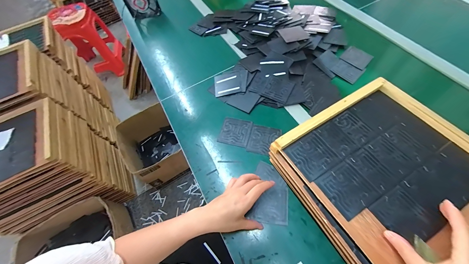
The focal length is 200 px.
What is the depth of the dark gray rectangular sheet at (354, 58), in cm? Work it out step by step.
Endpoints: (344, 50), (368, 64)
Physical size: about 8.6 cm
Apparent size = sqrt((368 - 344)^2 + (64 - 50)^2) = 28 px
Depth = focal length * physical size / apparent size = 200 * 8.6 / 28 = 61.4 cm
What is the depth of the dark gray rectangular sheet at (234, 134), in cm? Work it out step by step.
Endpoints: (221, 128), (249, 135)
Physical size: about 7.9 cm
Apparent size = sqrt((249 - 221)^2 + (135 - 128)^2) = 29 px
Depth = focal length * physical size / apparent size = 200 * 7.9 / 29 = 54.5 cm
